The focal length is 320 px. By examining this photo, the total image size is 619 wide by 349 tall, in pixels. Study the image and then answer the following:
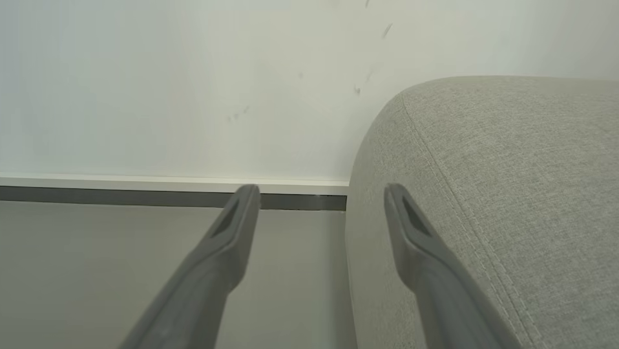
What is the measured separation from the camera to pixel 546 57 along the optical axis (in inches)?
17.19

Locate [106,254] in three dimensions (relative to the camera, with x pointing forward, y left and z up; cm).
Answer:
(52.0, 32.8, -12.9)

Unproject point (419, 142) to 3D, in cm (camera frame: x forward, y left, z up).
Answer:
(24.6, -8.8, 2.6)

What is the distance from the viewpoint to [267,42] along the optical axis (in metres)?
0.446

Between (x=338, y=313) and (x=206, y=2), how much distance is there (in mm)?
462

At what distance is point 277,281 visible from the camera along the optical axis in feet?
1.608

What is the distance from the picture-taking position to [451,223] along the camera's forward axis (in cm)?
18.1

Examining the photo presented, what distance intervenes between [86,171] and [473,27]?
67.6 cm

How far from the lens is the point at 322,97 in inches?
19.21

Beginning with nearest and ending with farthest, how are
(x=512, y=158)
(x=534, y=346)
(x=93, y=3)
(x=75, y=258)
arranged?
(x=534, y=346) → (x=512, y=158) → (x=93, y=3) → (x=75, y=258)

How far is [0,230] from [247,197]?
67.8cm

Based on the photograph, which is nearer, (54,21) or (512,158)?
(512,158)

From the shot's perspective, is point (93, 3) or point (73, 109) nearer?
point (93, 3)

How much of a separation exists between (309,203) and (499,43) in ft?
1.320

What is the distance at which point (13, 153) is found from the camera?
1.845ft

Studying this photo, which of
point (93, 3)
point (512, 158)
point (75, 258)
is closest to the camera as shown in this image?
point (512, 158)

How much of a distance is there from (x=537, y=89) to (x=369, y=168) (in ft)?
0.547

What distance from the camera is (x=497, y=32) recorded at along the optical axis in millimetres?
422

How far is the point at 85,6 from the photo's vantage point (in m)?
0.429

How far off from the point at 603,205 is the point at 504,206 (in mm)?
47

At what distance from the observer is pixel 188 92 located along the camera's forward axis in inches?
19.38

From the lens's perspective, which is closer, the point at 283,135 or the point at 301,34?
the point at 301,34

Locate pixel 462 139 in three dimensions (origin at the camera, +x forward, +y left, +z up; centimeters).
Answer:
(22.1, -11.1, 2.6)
